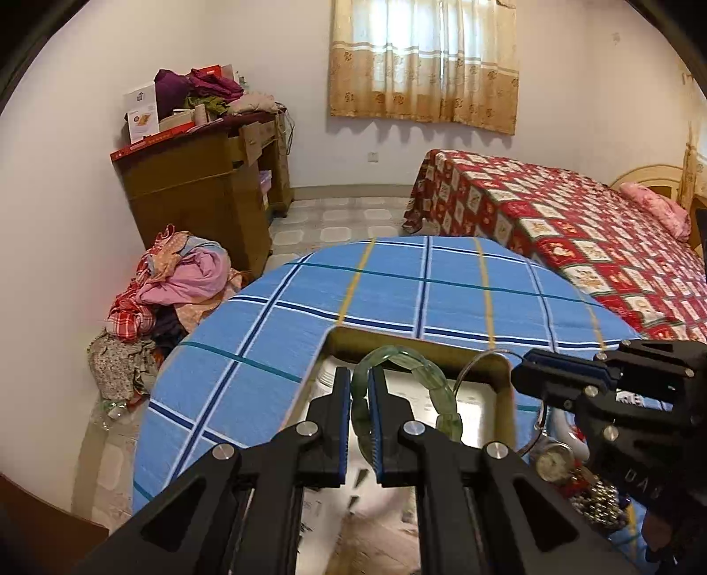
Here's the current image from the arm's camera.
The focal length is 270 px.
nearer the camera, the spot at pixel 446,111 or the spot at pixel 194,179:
the spot at pixel 194,179
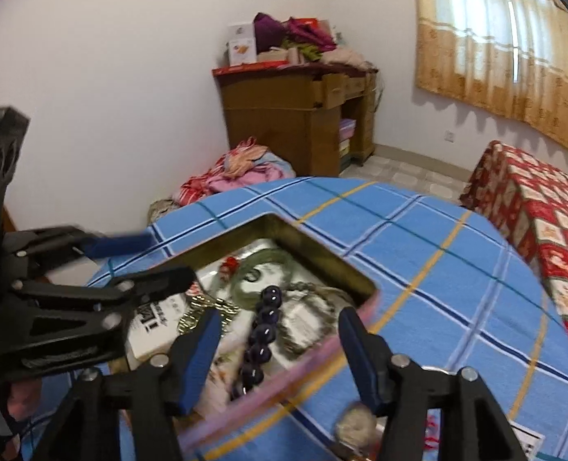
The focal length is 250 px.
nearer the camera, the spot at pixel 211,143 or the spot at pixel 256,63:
the spot at pixel 256,63
